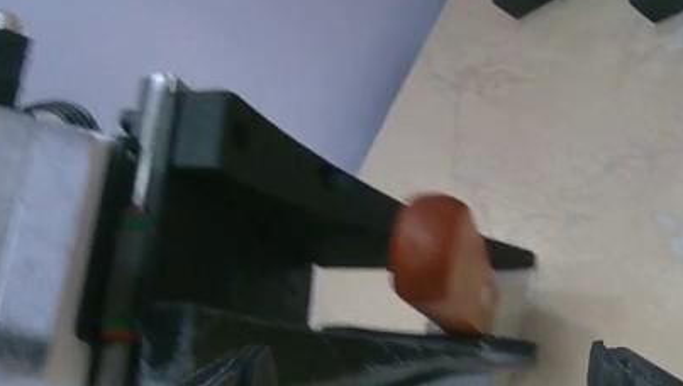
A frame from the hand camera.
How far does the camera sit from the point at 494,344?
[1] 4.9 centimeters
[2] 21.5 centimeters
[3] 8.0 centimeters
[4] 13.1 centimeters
[2]

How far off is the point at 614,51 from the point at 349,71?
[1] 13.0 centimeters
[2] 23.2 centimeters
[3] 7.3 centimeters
[2]

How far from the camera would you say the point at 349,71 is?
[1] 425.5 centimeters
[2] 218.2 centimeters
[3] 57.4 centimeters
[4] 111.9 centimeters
[3]

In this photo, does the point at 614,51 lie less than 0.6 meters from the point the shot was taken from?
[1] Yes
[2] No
[1]

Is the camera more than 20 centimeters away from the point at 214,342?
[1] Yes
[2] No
[2]

